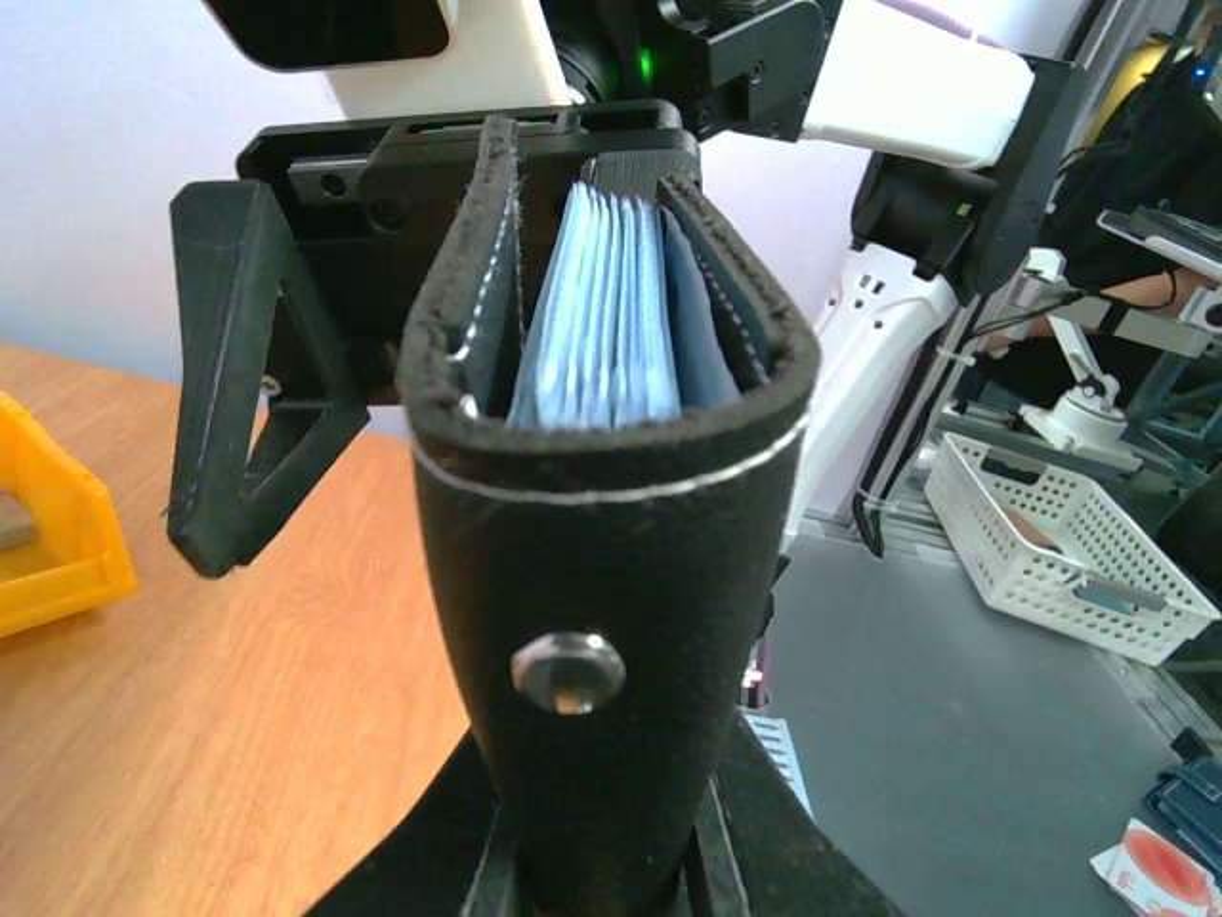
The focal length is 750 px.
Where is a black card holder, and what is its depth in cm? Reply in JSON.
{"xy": [621, 545], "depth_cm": 4.3}
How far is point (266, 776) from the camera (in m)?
0.409
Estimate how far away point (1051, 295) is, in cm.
71.2
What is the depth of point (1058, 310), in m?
0.721
